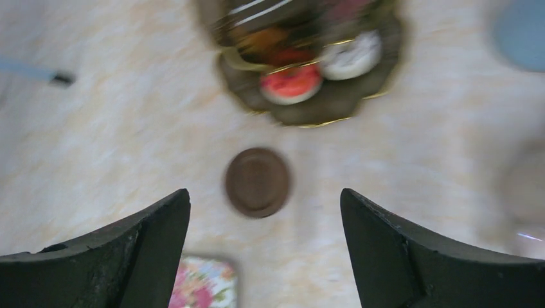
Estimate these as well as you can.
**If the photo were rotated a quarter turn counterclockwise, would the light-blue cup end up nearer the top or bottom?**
Top.

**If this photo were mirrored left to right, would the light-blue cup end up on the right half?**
No.

